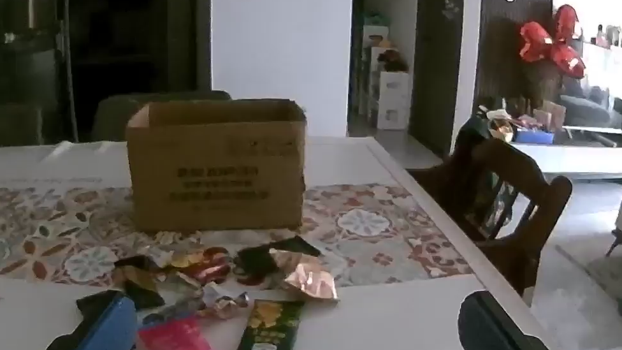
Of the patterned tile cloth near 42,233 and the green packet near 268,336, the more distant from the viewpoint is the patterned tile cloth.
The picture puts the brown cardboard box near 204,164 at a depth of 48.2 cm.
The true width of the brown cardboard box near 204,164 is 22.4 cm.
